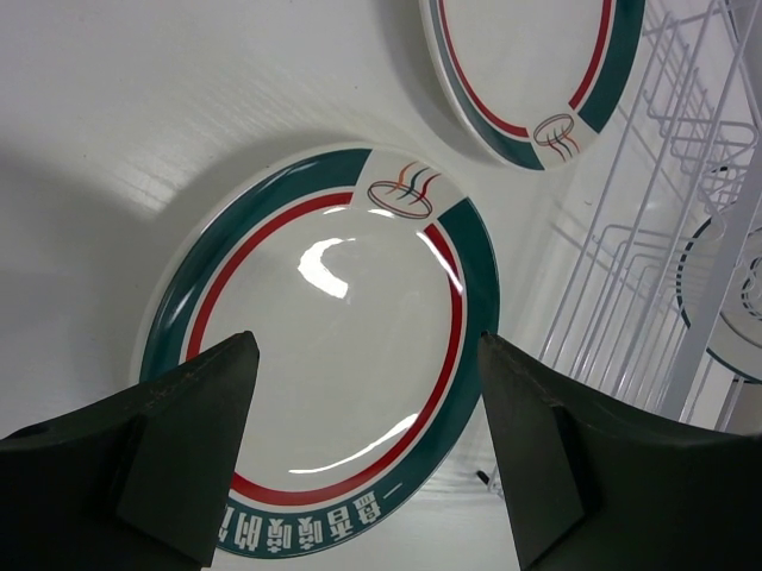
> Tell me the sideways offset of the plate located at 348,255 relative to the end effector. No need to be exact. Say it as you would aloud.
Left: eleven millimetres.
> Along the approach axis only, how far from the fingertips to the plate located at 348,255? No need to be exact. Say it as you would aloud.
Seventy-five millimetres.
